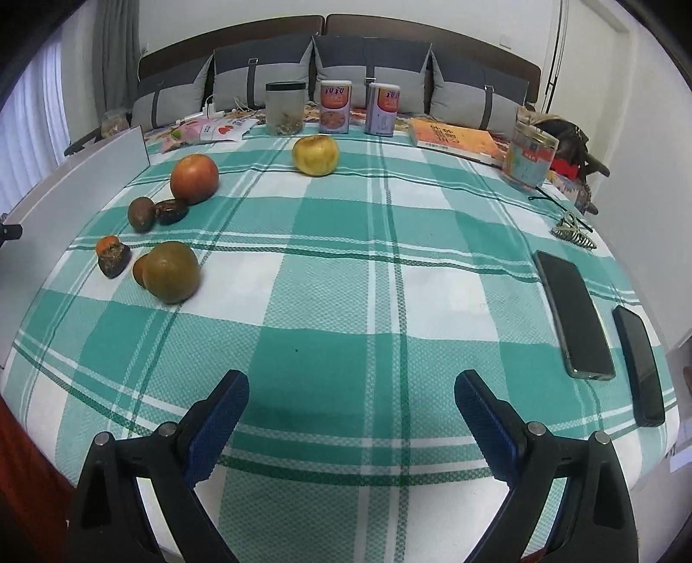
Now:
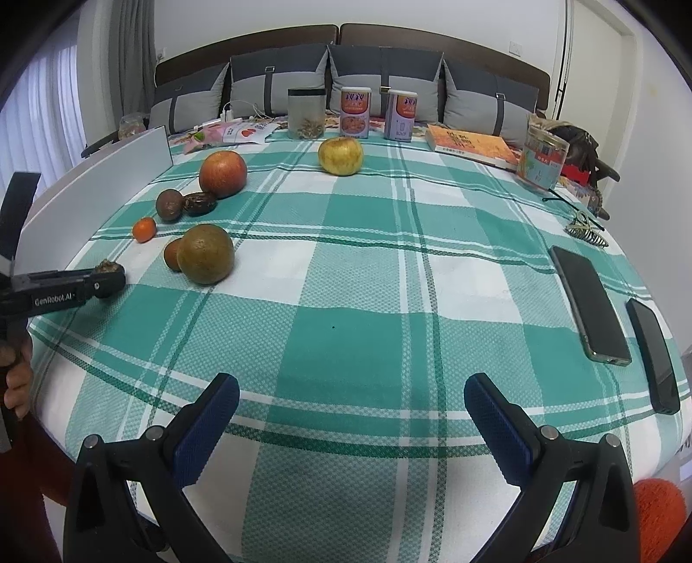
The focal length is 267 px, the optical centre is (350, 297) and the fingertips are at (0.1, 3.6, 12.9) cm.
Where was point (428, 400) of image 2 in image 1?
[392, 428]
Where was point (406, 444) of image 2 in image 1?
[367, 472]
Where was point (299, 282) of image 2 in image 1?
[264, 299]
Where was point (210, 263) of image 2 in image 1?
[173, 283]
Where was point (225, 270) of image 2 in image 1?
[190, 288]
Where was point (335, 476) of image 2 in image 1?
[298, 501]
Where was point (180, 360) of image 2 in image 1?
[150, 384]
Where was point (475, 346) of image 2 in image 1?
[446, 367]
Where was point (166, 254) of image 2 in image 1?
[135, 270]
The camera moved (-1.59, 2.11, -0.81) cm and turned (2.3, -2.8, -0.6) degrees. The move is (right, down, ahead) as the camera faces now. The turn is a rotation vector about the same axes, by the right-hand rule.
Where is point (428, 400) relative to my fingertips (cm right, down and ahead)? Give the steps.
Same point in image 1: (392, 428)
Lens distortion: too large to triangulate
Depth by eye ~ 14.4 cm
Right of the camera ~ 4.6 cm
Down from the camera ~ 6.1 cm
From the fingertips = (right, down, depth) - fingertips = (4.6, 6.1, 14.4) - (0.1, 3.6, 12.9) = (4.5, 2.5, 1.5) cm
Between the fingers? no
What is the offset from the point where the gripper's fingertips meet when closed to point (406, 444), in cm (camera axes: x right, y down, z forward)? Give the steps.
Same point in image 1: (367, 472)
Lens distortion: too large to triangulate
Depth by eye ~ 12.7 cm
Right of the camera ~ 3.0 cm
Down from the camera ~ 8.0 cm
From the fingertips = (right, down, depth) - fingertips = (3.0, 8.0, 12.7) - (0.1, 3.6, 12.9) = (2.9, 4.4, -0.2) cm
Between the fingers? no
